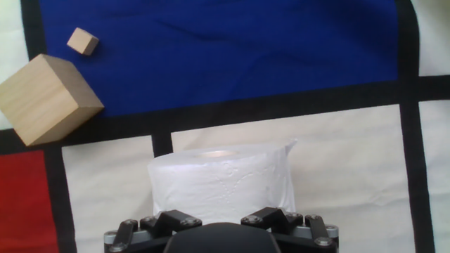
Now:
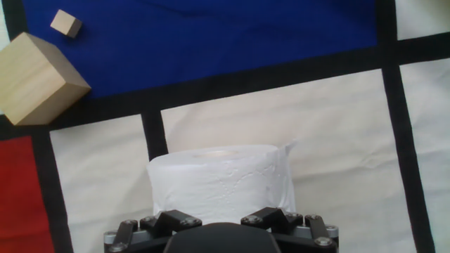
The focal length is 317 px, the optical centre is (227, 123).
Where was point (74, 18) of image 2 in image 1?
[91, 37]
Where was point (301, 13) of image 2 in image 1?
[320, 42]
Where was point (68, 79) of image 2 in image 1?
[81, 102]
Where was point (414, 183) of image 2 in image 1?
[424, 223]
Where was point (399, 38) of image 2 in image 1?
[420, 74]
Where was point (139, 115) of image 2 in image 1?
[150, 136]
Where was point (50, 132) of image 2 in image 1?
[63, 148]
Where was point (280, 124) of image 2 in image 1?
[290, 154]
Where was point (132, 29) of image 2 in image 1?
[148, 50]
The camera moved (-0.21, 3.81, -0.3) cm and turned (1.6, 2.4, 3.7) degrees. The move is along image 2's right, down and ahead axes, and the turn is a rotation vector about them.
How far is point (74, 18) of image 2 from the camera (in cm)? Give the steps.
In image 1: (91, 37)
Lens distortion: small
Without the rotation = (91, 37) rotated by (-1.6, -2.4, -3.7) degrees = (71, 54)
Disparity in y = 54 − 18 = 36 px
Pixels from centre = 54 − 123 = -69 px
Depth = (focal length × move down − pixels from centre × move ahead) / disparity = (317 × 3.81 − (-69) × (-0.3)) / 36 = (1207.77 − 20.7) / 36 = 1187.07 / 36 = 33.0 cm
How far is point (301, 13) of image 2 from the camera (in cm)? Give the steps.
In image 1: (320, 42)
Lens distortion: small
Without the rotation = (320, 42) rotated by (-1.6, -2.4, -3.7) degrees = (300, 47)
Disparity in y = 47 − 13 = 34 px
Pixels from centre = 47 − 123 = -76 px
Depth = (focal length × move down − pixels from centre × move ahead) / disparity = (317 × 3.81 − (-76) × (-0.3)) / 34 = (1207.77 − 22.8) / 34 = 1184.97 / 34 = 34.9 cm
